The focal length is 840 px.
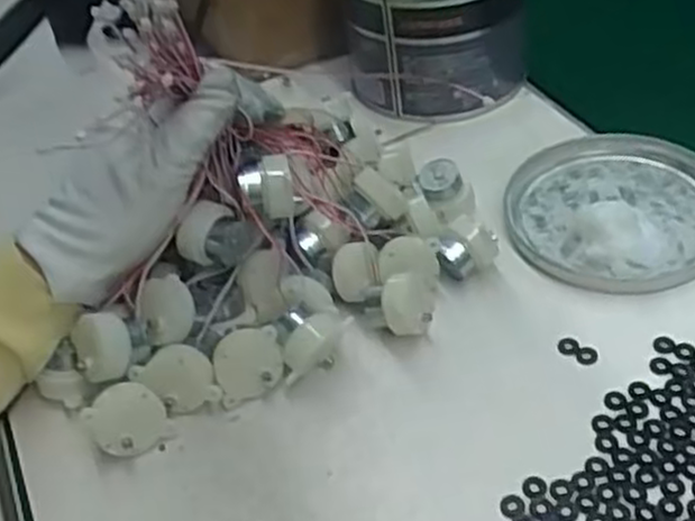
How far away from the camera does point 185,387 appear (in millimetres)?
406

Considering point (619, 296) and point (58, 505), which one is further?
point (619, 296)

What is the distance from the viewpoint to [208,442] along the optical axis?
405mm

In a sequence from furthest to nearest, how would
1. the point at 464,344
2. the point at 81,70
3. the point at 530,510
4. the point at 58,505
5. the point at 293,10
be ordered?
the point at 81,70 > the point at 293,10 > the point at 464,344 > the point at 58,505 > the point at 530,510

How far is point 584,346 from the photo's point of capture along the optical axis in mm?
413

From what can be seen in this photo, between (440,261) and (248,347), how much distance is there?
111 millimetres

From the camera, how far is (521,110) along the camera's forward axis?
1.875 ft

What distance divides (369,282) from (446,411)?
0.08m

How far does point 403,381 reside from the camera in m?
0.42

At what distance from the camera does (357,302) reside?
44.4 cm

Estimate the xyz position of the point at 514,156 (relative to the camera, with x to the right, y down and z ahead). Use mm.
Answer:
(106, -66, 525)

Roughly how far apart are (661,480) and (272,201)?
22.7cm

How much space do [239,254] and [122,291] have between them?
5.9 cm

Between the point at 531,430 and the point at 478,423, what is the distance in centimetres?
2.5

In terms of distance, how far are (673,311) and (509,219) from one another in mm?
110

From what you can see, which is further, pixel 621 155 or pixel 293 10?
pixel 293 10

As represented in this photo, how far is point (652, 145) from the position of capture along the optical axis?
1.683 feet

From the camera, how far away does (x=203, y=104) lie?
15.71 inches

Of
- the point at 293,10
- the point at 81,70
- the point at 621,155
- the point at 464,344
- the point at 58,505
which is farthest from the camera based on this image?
the point at 81,70

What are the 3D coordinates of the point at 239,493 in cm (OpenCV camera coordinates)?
(-4.8, 10.5, 38.3)

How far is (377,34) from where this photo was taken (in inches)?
21.36

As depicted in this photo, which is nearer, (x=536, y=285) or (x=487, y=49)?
(x=536, y=285)

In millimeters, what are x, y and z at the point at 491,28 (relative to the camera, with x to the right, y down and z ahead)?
(93, -149, 535)
